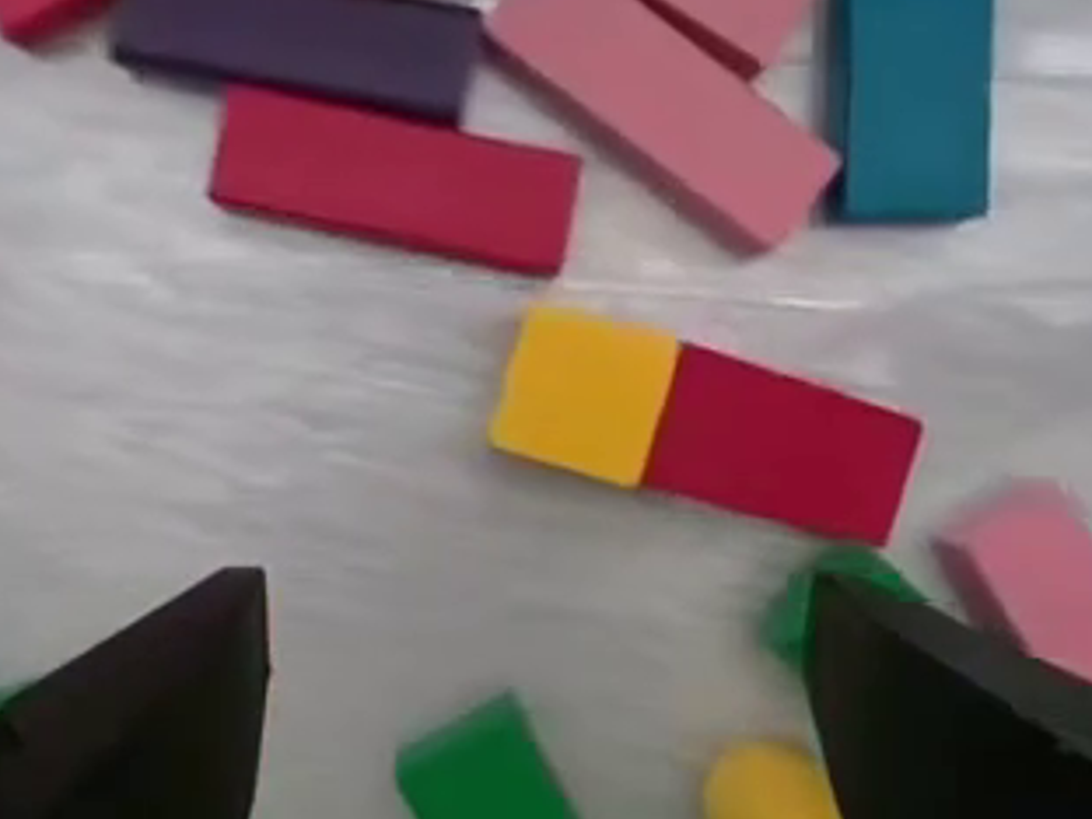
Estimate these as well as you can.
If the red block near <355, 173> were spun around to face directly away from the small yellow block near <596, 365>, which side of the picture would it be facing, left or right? Left
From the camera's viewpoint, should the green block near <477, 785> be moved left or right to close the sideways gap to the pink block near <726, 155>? Right
